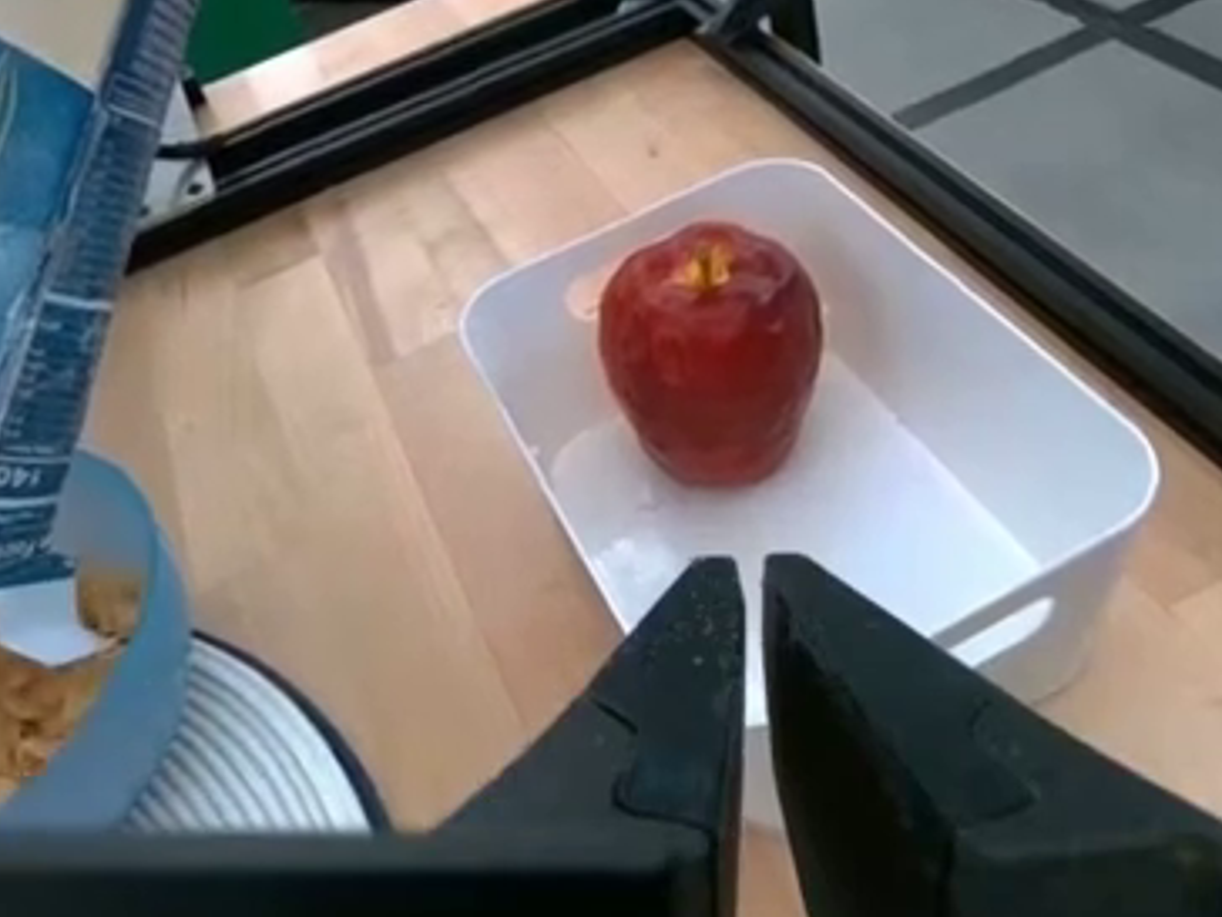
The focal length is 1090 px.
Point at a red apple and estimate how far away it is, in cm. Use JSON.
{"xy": [710, 300], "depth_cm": 33.9}
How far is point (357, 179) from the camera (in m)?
0.601
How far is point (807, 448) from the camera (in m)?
0.394
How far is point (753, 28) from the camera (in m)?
0.585
